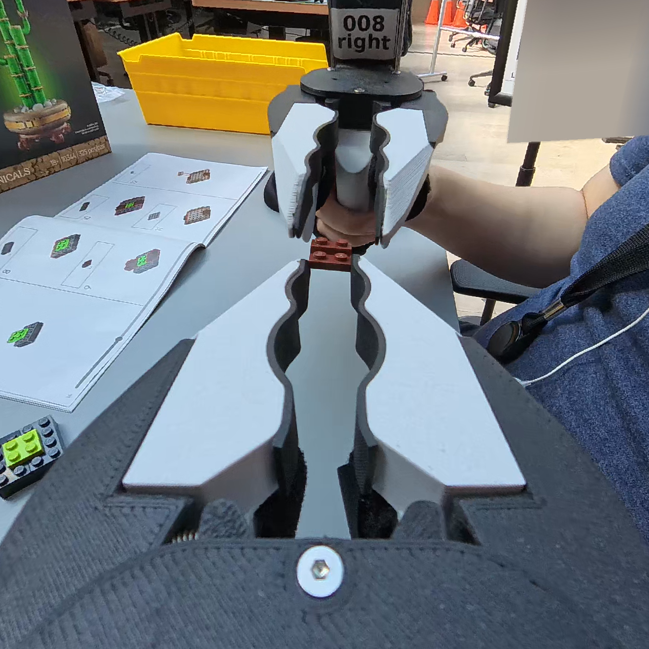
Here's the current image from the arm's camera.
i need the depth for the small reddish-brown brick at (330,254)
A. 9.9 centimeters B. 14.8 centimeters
B
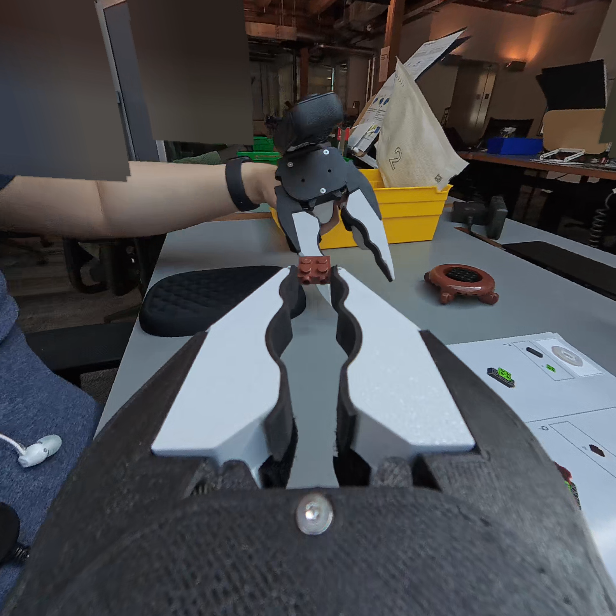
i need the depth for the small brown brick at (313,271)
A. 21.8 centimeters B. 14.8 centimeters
B
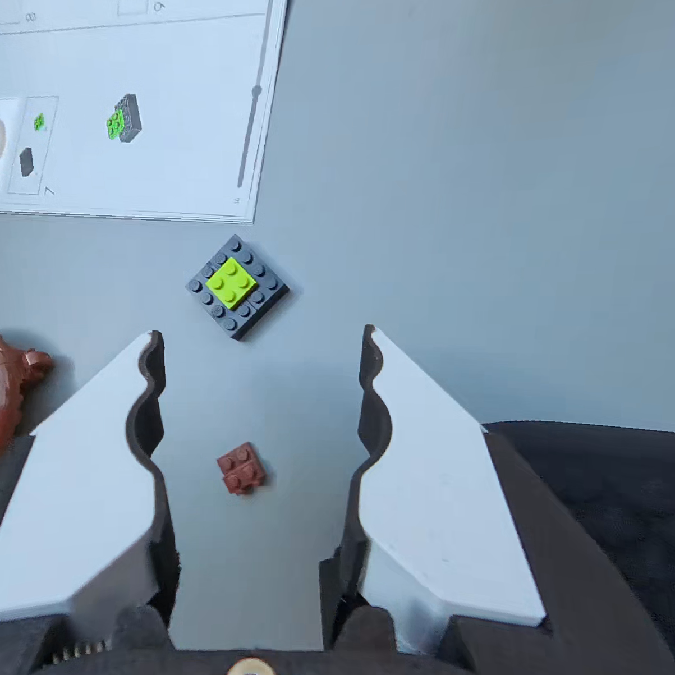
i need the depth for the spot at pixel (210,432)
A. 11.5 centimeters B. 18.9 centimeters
B
